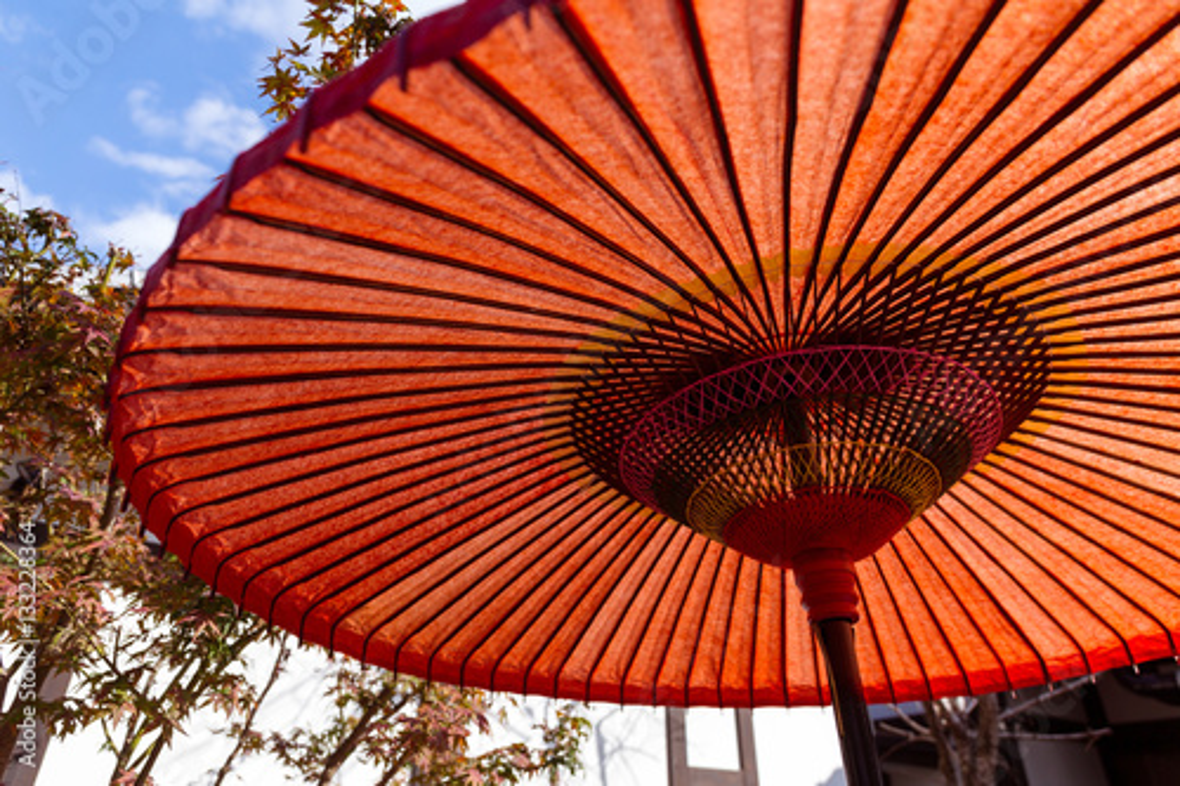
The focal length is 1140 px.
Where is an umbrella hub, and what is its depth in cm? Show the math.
Position in the image: (813, 449)
Edges: (624, 477), (1001, 416)
Span in pixels = √((1001 - 624)² + (477 - 416)²) = 382 px
Actual span ≈ 67.0 cm
Distance = focal length · actual span / span in pixels = 1140 · 67.0 / 382 = 199.9 cm
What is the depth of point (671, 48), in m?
1.457
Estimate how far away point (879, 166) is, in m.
1.726
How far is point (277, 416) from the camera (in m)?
2.039
